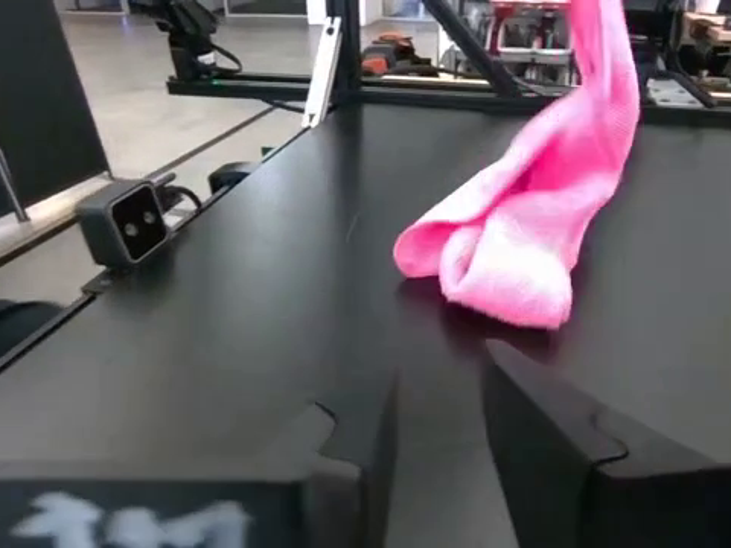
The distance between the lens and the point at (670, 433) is 21.1 cm.
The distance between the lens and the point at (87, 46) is 451.4 cm.
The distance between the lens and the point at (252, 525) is 3.7 cm.
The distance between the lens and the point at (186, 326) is 28.5 cm.
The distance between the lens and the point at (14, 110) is 209.4 cm.
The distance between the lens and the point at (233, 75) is 73.7 cm.
